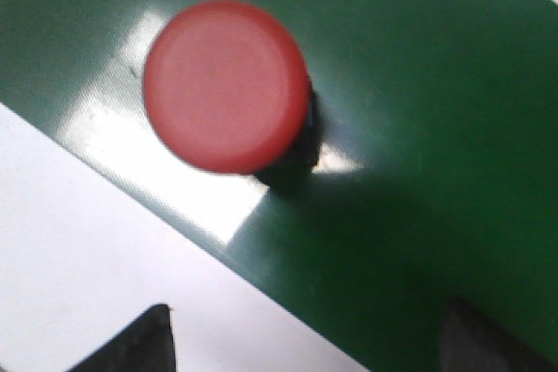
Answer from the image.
estimated width of the red button (centimeters) = 3.1
the red button depth (centimeters) = 8.5
